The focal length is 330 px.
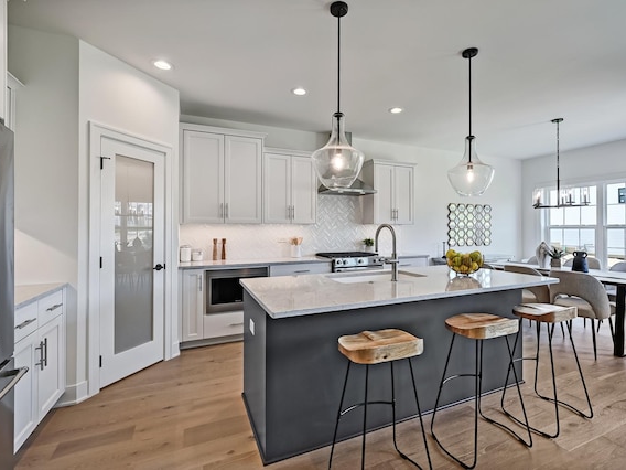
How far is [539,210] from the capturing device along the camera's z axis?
20.7 feet

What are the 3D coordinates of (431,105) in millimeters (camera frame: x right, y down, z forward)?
(1397, -1522, 3824)

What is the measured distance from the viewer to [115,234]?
9.27ft

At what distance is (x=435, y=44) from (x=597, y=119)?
10.6 ft

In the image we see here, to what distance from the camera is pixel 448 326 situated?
203 centimetres

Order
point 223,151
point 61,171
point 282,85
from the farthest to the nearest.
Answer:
point 223,151 → point 282,85 → point 61,171

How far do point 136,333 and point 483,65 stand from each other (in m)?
3.93

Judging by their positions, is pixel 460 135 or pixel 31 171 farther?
pixel 460 135

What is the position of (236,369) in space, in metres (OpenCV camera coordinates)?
(-0.71, 1.25, 3.09)

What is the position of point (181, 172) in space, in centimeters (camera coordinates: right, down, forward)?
(-150, -71, 378)

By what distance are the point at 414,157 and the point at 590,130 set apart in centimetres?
247

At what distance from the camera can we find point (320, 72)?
306cm

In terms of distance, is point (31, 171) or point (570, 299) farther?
point (570, 299)

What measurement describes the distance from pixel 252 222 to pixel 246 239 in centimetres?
40

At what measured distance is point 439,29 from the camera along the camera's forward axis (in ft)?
7.75

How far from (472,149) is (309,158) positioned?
2.23 metres

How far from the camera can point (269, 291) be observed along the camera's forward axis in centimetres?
208

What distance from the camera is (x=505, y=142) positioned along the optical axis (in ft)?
17.7

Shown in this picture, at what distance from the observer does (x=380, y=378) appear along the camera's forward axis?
2128 mm

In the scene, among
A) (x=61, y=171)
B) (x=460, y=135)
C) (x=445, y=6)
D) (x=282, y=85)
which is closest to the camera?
(x=445, y=6)

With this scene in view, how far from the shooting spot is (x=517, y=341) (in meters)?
2.67

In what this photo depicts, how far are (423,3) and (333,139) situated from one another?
1.02m

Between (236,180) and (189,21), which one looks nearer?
(189,21)
